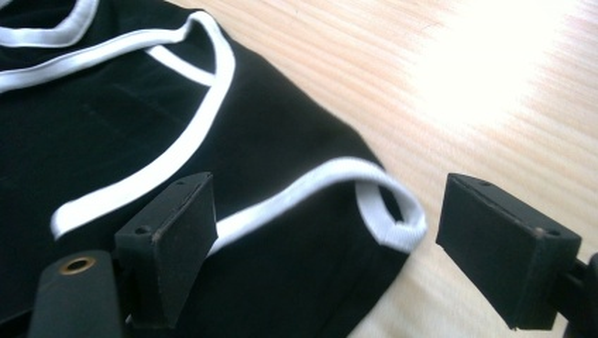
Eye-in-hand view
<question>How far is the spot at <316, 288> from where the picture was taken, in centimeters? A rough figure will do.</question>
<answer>Close to 13 centimeters.</answer>
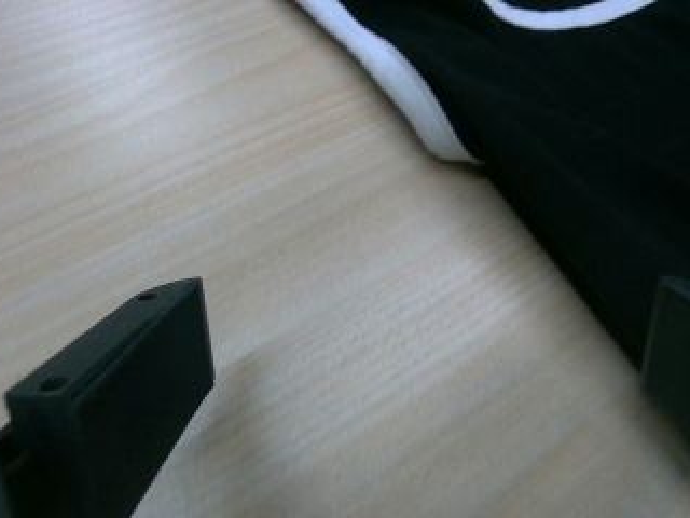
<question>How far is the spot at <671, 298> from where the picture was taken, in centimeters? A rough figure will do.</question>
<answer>Close to 8 centimeters.</answer>
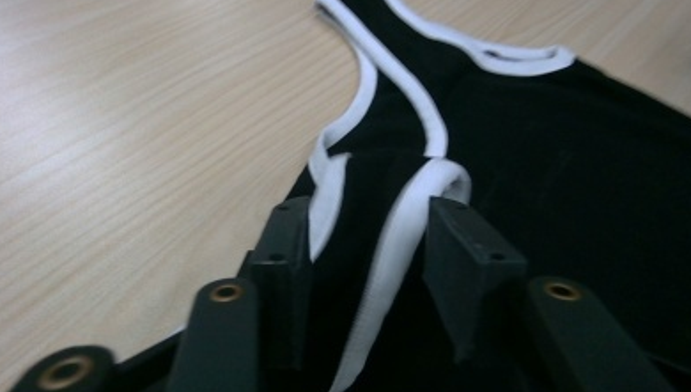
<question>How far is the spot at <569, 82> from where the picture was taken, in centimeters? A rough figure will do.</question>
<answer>Close to 25 centimeters.</answer>
